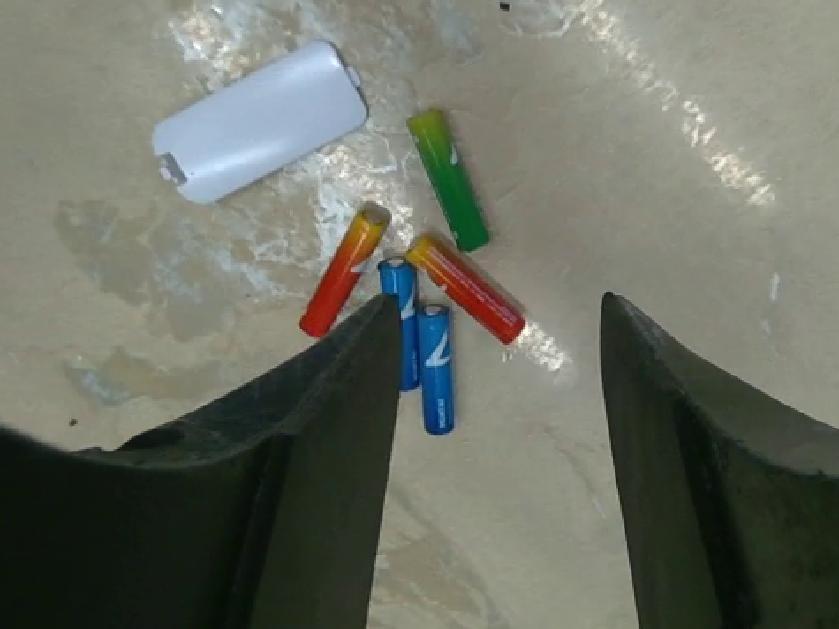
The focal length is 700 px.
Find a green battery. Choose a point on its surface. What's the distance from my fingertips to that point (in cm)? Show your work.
Where the fingertips would meet: at (500, 310), depth ≈ 14.9 cm
Green battery: at (451, 184), depth ≈ 20.3 cm
Forward = object depth - fingertip depth = 20.3 - 14.9 = 5.4 cm
Right of the fingertips ≈ -1.5 cm
Down from the fingertips ≈ -3.0 cm
Distance = sqrt(forward^2 + right^2 + down^2) = sqrt(5.4^2 + (-1.5)^2 + (-3.0)^2) = 6.4 cm
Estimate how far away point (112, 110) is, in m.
0.206
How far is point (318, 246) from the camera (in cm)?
21.8
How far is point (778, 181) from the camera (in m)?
0.212
